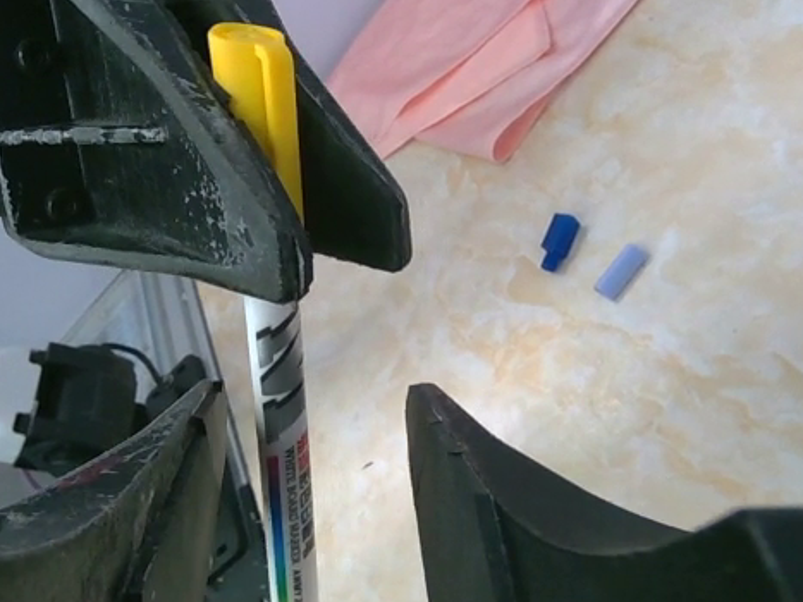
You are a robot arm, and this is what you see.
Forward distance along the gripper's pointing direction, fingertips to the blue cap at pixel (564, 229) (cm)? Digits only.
20.1

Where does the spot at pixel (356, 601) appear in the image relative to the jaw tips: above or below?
Below

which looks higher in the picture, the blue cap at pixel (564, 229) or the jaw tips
The blue cap at pixel (564, 229)

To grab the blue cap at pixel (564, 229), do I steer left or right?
right

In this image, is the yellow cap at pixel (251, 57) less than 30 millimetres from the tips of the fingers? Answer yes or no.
No

